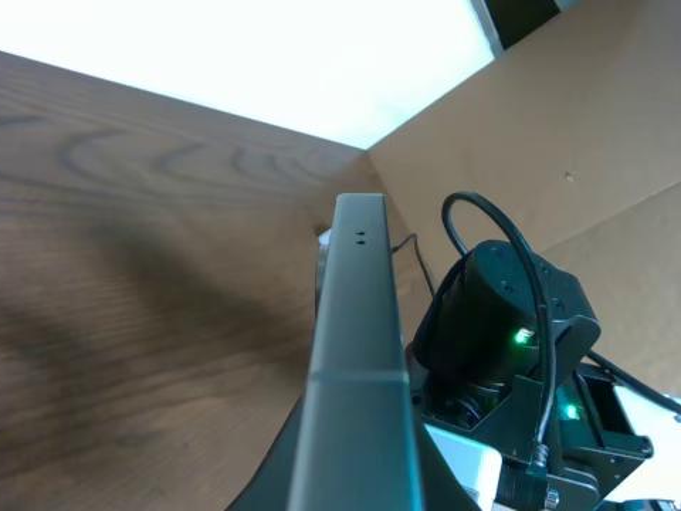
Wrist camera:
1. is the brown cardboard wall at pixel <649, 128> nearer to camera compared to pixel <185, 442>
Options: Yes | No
No
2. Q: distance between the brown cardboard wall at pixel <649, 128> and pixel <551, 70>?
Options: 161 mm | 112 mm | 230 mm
230 mm
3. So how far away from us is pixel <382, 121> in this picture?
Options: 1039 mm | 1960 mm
1039 mm
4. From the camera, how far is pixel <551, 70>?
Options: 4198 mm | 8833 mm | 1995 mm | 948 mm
948 mm
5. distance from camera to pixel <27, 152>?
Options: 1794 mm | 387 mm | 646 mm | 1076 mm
387 mm
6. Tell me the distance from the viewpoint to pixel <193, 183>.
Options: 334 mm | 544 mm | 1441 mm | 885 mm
544 mm
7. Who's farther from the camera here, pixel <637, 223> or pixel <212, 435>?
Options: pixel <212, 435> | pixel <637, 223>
pixel <637, 223>
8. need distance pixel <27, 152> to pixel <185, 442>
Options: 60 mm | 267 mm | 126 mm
267 mm
